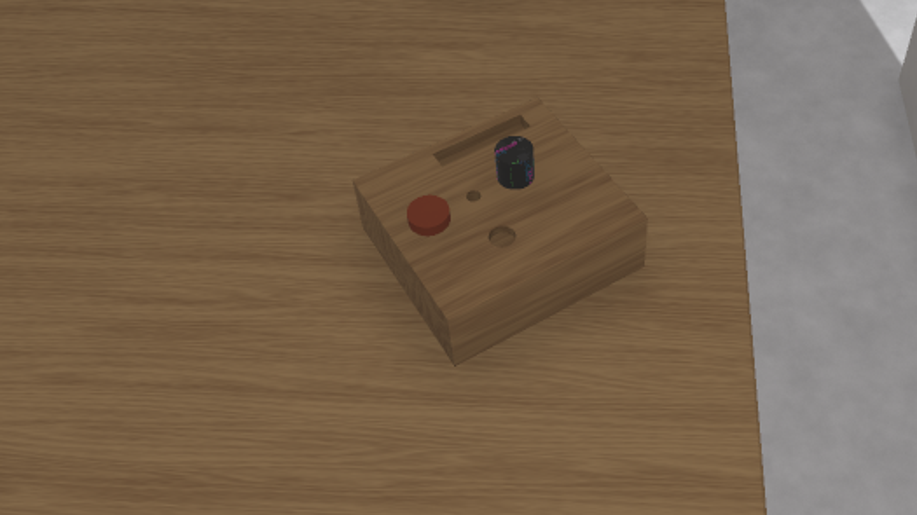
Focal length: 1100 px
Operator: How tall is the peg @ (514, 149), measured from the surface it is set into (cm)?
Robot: About 2.4 cm
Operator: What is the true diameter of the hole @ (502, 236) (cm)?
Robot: About 1.7 cm
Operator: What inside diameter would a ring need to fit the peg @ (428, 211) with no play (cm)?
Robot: About 2.6 cm
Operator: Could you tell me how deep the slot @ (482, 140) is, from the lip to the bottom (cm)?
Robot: About 0.9 cm
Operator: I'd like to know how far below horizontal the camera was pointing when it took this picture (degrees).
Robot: About 52 degrees
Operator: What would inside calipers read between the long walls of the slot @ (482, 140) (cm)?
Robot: About 1.3 cm
